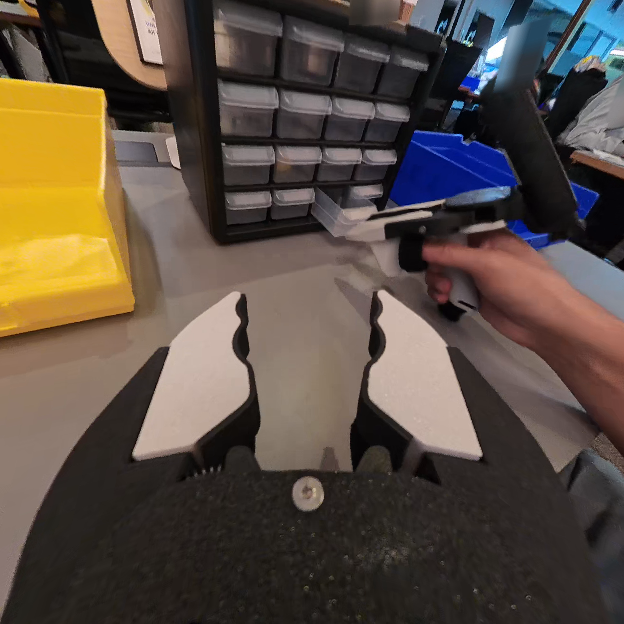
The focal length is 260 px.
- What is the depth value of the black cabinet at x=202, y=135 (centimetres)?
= 23.1
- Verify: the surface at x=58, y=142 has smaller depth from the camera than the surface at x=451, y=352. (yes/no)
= no
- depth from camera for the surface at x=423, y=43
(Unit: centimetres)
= 26.3
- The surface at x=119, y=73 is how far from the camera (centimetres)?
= 129.9
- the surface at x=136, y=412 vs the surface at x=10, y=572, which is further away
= surface at x=10, y=572
